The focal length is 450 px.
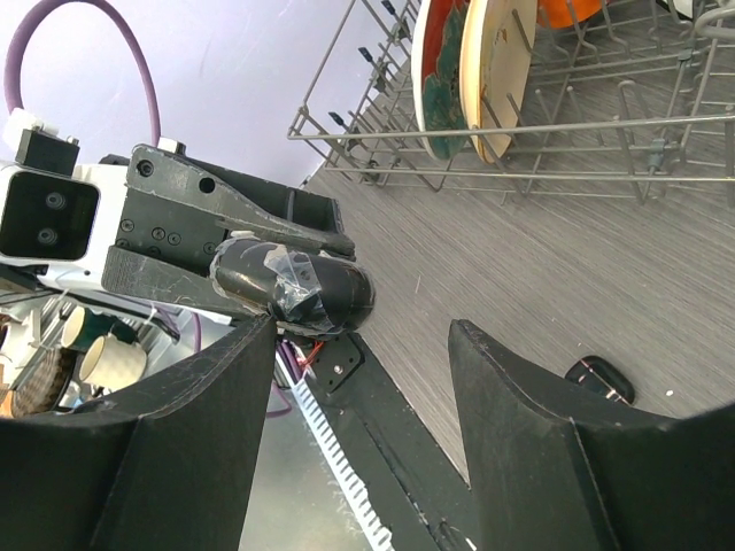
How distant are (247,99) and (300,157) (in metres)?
0.14

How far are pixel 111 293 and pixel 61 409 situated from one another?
1.66m

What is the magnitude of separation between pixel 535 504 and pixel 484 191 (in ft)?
1.63

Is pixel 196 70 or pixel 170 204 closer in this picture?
pixel 170 204

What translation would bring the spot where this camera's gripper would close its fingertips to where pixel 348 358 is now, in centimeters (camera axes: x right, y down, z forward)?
(-2.3, 8.7, 41.8)

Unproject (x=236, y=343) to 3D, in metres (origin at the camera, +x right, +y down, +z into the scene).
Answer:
(-0.034, 0.018, 0.114)

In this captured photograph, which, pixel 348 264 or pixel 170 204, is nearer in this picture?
pixel 348 264

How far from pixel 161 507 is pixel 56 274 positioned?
20.8 centimetres

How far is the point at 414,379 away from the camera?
1.673 ft

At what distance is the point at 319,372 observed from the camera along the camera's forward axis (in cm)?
58.9

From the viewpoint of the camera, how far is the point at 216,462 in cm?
9.3

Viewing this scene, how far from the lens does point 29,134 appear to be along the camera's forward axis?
0.681 feet

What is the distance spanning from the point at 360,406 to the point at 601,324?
28.1 centimetres

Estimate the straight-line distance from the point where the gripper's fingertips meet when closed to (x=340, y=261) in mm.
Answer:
24

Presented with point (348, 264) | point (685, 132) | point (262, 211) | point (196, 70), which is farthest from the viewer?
point (196, 70)

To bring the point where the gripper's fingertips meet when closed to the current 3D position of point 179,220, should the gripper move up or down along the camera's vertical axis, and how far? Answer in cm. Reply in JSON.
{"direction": "up", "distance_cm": 4.5}

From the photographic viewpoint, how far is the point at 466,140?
1.687ft

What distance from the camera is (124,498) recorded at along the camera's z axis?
61 mm

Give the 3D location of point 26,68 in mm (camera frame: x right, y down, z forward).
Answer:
(-425, -257, 553)

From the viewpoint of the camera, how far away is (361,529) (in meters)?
0.48

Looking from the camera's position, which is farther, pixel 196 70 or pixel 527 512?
pixel 196 70

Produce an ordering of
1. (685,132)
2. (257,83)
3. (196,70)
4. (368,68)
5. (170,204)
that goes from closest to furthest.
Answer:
(170,204), (685,132), (196,70), (257,83), (368,68)

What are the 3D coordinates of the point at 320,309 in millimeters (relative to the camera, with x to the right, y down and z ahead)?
(-15, 10, 136)

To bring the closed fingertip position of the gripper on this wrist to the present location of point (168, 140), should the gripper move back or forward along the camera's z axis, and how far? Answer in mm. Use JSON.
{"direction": "forward", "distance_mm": 77}

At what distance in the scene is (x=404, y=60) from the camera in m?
0.72

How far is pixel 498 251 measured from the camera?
1.646 ft

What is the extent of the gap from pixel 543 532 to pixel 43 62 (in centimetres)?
72.0
